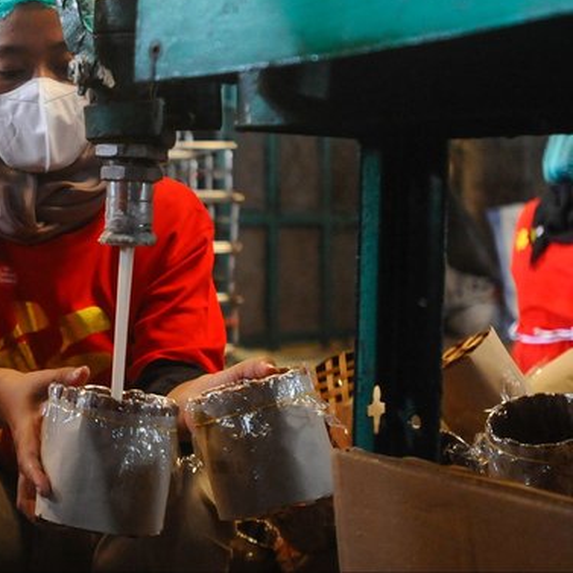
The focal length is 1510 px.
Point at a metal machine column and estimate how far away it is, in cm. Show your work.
Location: (400, 295)
Edges: (397, 453), (403, 140)
Apparent size = √((403 − 397)² + (453 − 140)²) = 313 px
Actual size ≈ 31.2 cm
Depth = focal length × actual size / apparent size = 1510 × 31.2 / 313 = 150.5 cm
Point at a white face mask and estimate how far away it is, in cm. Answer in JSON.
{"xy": [37, 125], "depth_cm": 189.2}
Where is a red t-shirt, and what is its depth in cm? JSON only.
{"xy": [40, 284], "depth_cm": 195.7}
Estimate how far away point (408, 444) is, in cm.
150.4
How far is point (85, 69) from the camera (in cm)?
139.2
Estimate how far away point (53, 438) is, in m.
1.518
